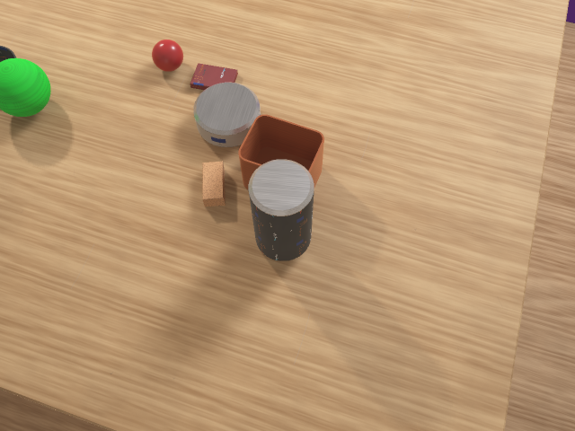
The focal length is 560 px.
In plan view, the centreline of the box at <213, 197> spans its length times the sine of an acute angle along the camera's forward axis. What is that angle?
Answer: 86°
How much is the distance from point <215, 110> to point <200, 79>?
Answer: 8.3 centimeters
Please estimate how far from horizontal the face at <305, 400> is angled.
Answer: 0°
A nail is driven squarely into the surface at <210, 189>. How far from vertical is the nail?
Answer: 0°
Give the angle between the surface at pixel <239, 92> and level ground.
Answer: 0°
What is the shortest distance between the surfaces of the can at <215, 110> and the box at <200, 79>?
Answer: 0.4 centimeters
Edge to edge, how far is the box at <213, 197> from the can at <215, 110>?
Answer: 3.0 centimeters
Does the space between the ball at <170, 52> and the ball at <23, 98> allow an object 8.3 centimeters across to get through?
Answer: Yep
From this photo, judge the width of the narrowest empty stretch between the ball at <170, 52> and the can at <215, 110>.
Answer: 6.8 centimeters
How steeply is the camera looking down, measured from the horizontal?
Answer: 63°
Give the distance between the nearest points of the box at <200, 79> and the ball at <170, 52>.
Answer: 2.0 centimeters
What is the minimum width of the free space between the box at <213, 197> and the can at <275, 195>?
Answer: 5.0 centimeters
